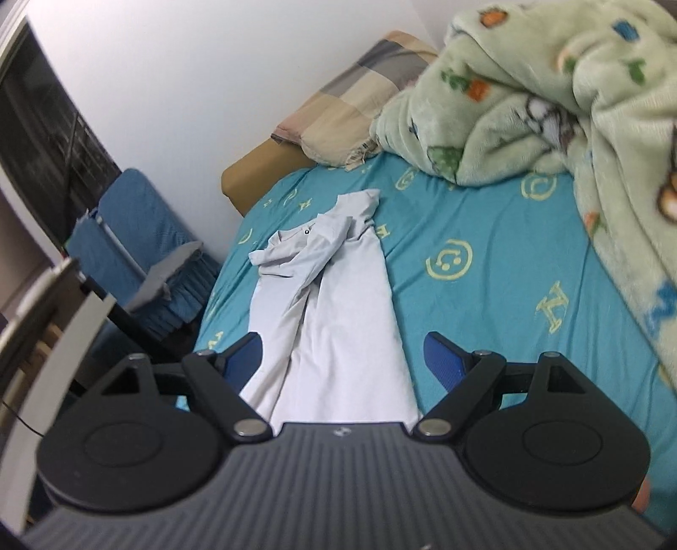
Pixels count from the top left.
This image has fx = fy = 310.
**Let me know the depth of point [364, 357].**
roughly 342 mm

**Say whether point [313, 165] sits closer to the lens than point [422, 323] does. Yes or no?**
no

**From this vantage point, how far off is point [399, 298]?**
roughly 421 mm

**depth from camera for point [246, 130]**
roughly 1217 mm

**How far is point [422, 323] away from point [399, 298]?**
roughly 60 mm

